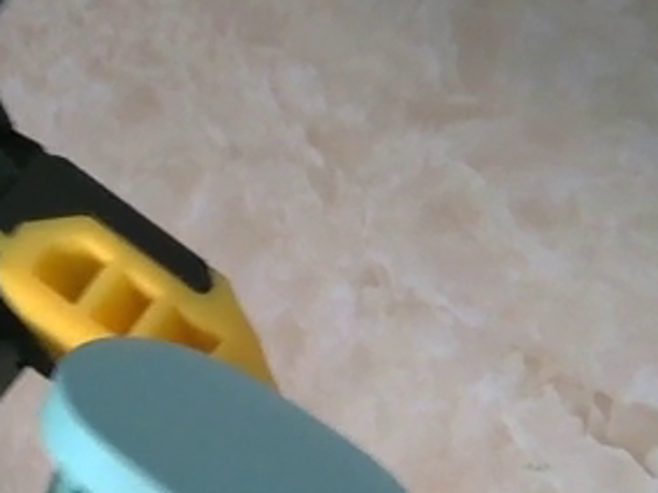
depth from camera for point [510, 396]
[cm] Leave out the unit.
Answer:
44.8
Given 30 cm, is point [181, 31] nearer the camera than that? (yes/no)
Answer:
No.
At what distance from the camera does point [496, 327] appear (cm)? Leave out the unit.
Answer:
46.2
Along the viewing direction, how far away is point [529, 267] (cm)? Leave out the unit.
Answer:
46.6
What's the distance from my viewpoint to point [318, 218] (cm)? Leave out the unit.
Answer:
51.8
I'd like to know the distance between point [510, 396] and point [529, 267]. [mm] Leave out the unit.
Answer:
66
